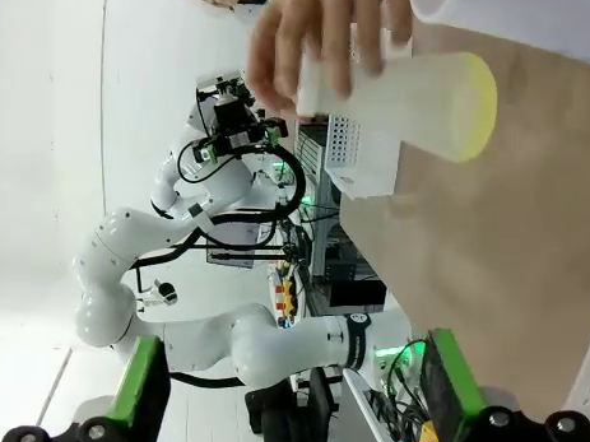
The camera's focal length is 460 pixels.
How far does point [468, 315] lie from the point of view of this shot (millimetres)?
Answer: 527 millimetres.
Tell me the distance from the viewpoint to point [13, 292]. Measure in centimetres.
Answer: Looks like 418.1 centimetres.
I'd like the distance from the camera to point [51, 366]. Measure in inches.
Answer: Approximately 133.1 inches.
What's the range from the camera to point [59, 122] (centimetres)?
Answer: The camera is 399.6 centimetres from point [59, 122].
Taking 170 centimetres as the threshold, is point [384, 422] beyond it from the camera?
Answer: no
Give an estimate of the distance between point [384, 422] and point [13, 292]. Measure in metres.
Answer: About 4.452 metres.
